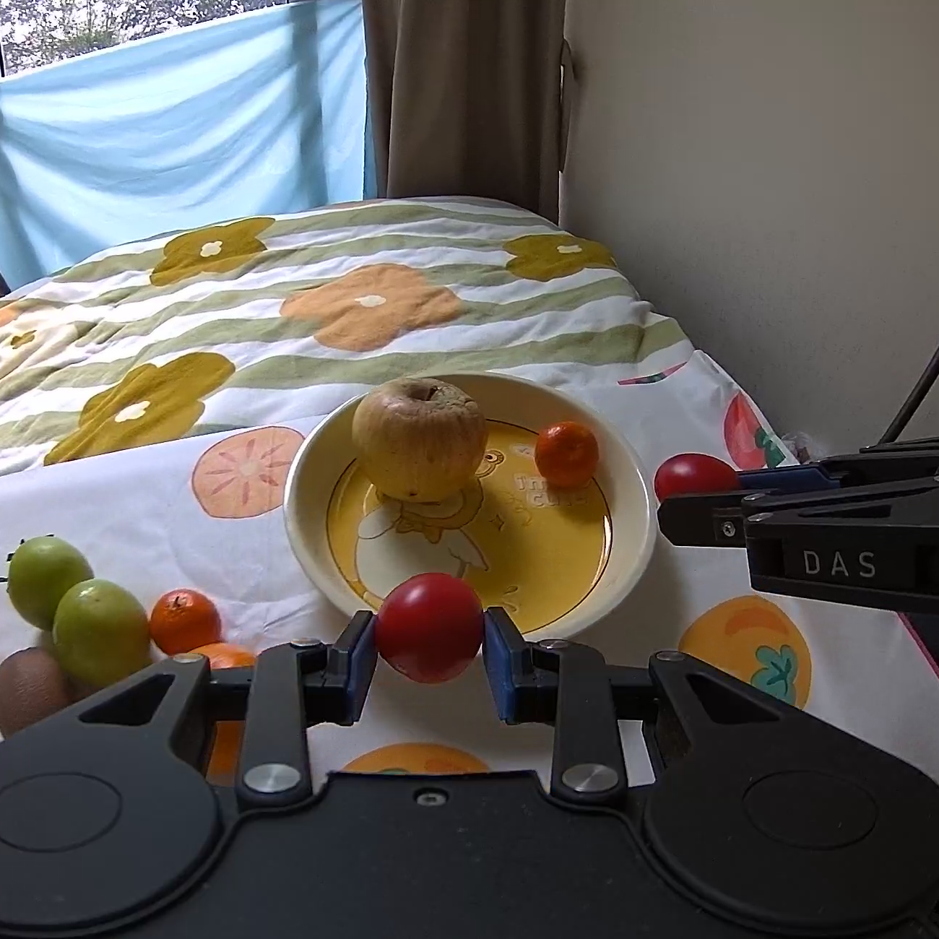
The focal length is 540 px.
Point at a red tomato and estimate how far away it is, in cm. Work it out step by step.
Position in the image: (430, 627)
Edges: (392, 667), (471, 588)
Size in pixels = √((471 - 392)² + (667 - 588)²) = 112 px
Actual size ≈ 3.0 cm
Distance = focal length × actual size / size in pixels = 540 × 3.0 / 112 = 14.5 cm
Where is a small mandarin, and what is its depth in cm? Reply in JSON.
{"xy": [185, 622], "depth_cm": 23.5}
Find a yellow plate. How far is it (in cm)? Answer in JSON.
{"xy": [304, 535], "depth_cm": 26.4}
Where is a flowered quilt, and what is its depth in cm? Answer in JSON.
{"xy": [297, 311], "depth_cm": 81.5}
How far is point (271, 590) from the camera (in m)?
0.279
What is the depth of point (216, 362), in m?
0.720
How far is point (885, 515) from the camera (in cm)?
8.9
